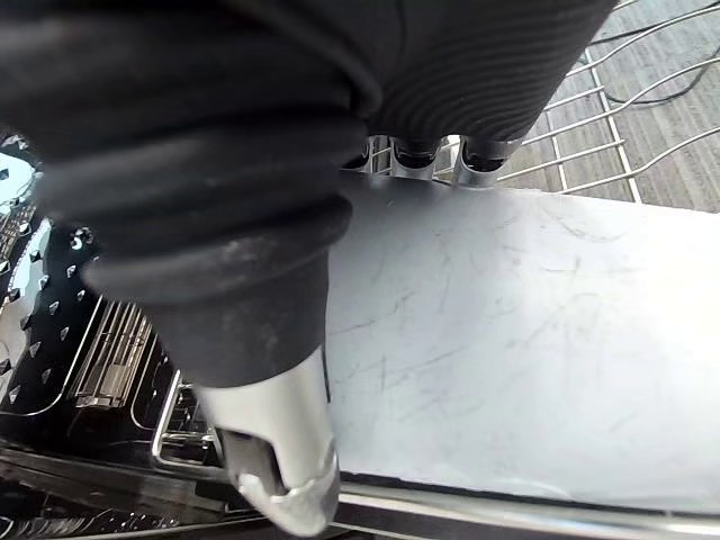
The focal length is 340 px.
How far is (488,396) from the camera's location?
8.8cm

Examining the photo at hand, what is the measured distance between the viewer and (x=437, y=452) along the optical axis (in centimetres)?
8.5

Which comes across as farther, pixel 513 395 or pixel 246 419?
pixel 513 395

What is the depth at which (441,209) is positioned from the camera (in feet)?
0.366

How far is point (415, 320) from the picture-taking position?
0.098 meters

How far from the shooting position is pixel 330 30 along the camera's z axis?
4.4 centimetres

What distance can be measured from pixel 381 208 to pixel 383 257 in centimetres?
1.8

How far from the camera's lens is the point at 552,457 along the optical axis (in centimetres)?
8.2

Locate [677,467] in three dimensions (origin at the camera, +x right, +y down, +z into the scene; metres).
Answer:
(0.079, 0.044, 0.079)

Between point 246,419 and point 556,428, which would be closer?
point 246,419

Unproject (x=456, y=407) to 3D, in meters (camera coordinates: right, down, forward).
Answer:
(0.027, 0.032, 0.088)

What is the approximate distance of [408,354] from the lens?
0.094m

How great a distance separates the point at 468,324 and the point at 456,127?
53mm

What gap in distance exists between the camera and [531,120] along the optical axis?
0.089 meters

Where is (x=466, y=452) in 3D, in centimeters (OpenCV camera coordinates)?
(2.9, 4.2, 8.5)

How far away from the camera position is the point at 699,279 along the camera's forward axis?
0.095 m

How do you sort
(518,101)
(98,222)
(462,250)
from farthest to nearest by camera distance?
(462,250) → (518,101) → (98,222)

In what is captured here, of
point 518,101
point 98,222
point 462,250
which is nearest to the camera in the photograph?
point 98,222

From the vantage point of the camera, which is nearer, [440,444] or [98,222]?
[98,222]

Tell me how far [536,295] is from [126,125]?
101 millimetres

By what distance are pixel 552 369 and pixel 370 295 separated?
5.3 centimetres

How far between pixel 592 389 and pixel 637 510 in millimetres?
28
